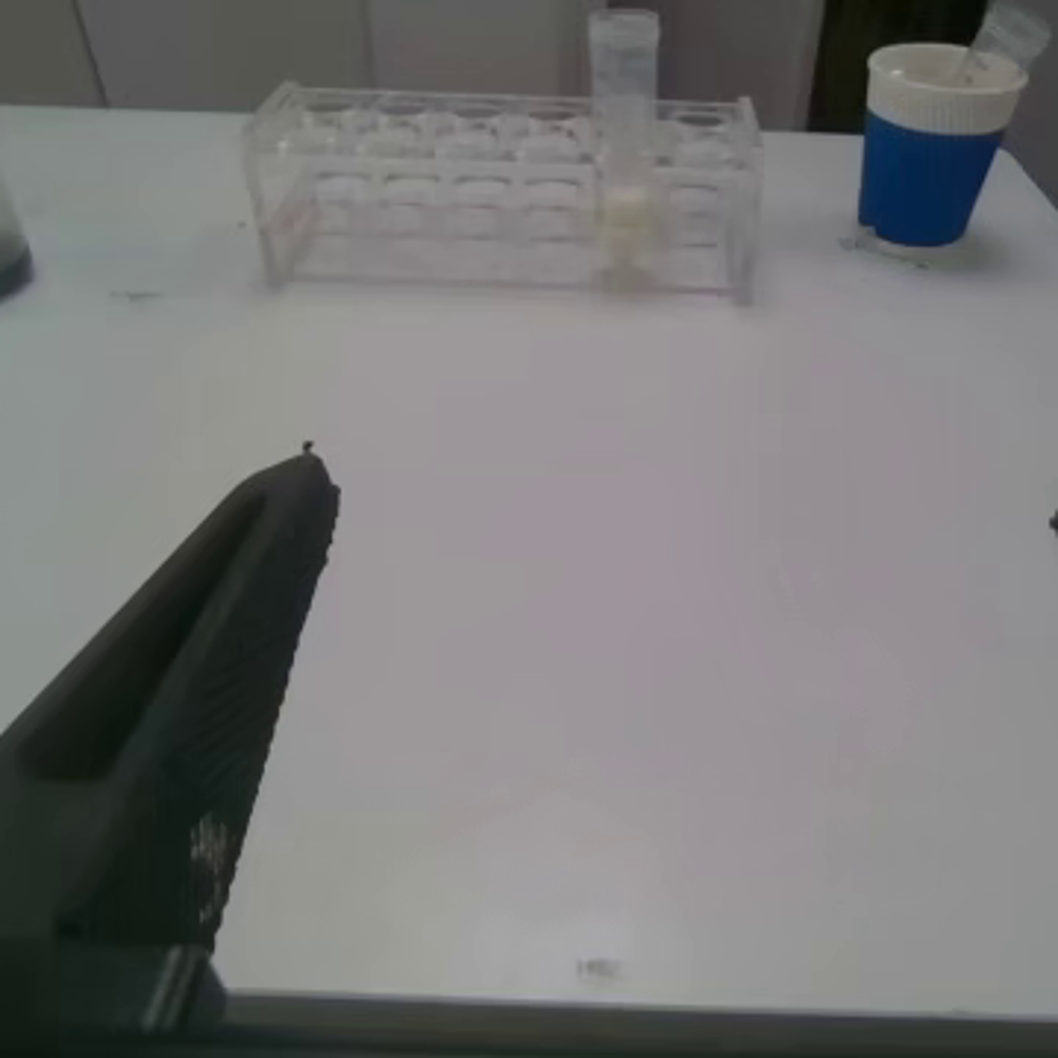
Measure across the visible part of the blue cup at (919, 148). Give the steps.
Actual size ≈ 6.5 cm
Endpoints: (864, 144), (996, 155)
Apparent size = √((996 − 864)² + (155 − 144)²) = 132 px
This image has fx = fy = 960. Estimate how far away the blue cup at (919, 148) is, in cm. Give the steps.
Distance = focal length × actual size ÷ apparent size = 960 × 6.5 ÷ 132 = 47.3 cm
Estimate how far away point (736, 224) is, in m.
0.458
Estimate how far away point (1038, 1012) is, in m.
0.216
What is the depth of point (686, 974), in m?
0.221
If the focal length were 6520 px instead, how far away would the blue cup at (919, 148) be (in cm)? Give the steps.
Distance = focal length × actual size ÷ apparent size = 6520 × 6.5 ÷ 132 = 321.1 cm
